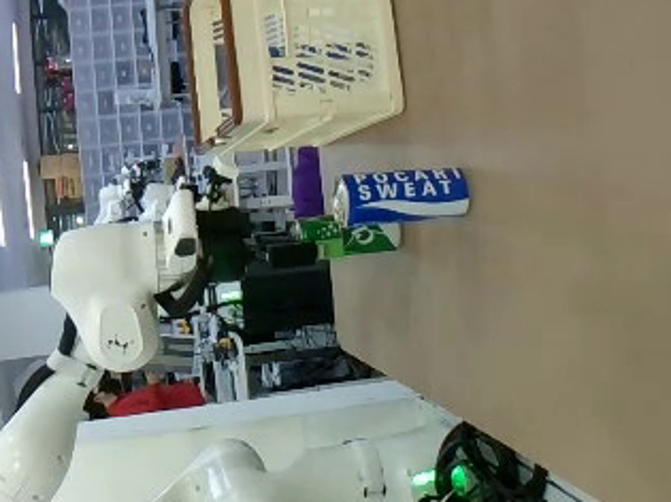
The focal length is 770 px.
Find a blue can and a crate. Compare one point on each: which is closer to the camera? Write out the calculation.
Blue can: pixel (412, 194), depth ≈ 72.6 cm
Crate: pixel (290, 30), depth ≈ 82.6 cm
Depths: 72.6 < 82.6
Closer: blue can
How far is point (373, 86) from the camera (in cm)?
85.8
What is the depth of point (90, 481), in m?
1.963
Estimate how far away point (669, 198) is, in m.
0.456
